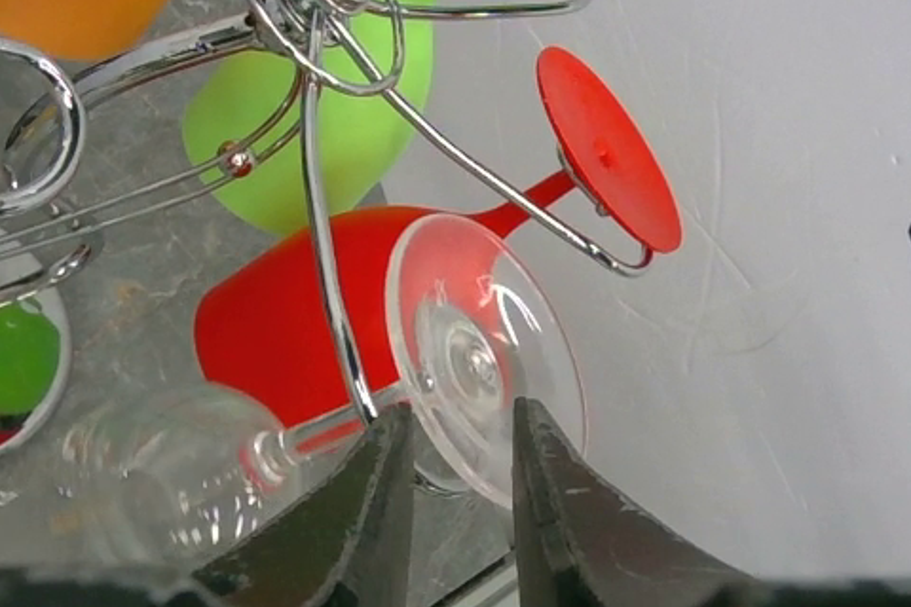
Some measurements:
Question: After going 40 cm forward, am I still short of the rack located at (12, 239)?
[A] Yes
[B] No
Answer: B

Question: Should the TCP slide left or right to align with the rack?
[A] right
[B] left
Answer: B

